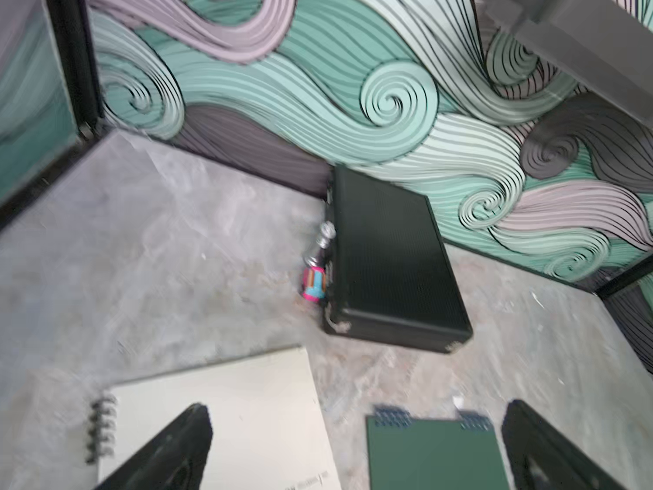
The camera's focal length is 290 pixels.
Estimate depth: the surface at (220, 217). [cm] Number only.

44.9

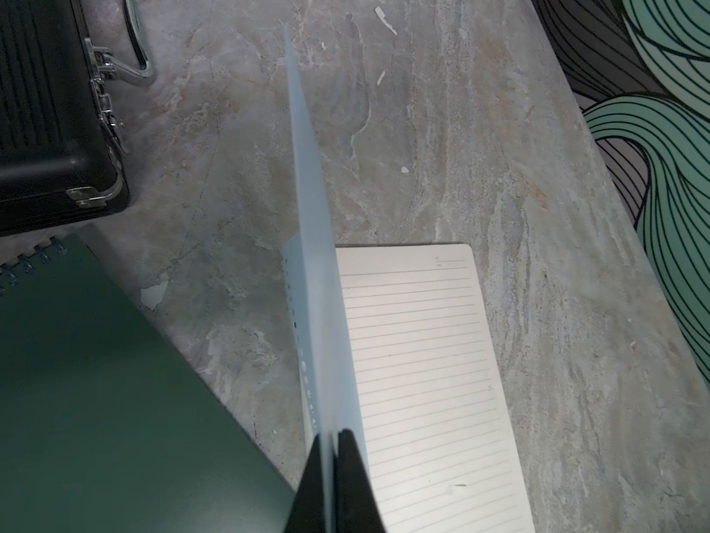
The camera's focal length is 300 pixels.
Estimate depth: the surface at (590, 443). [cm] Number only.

30.3

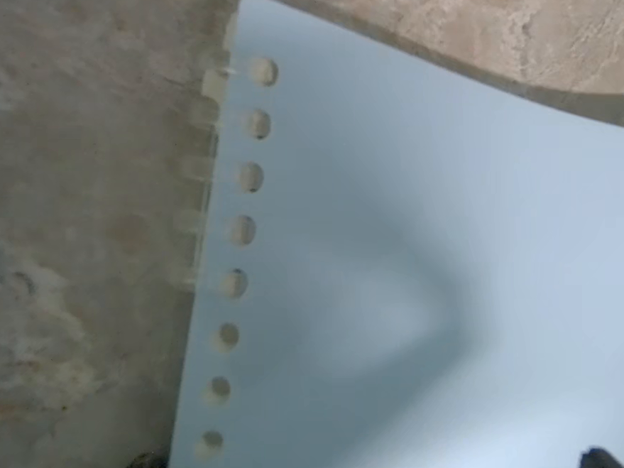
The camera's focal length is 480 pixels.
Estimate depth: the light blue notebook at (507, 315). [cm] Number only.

12.9

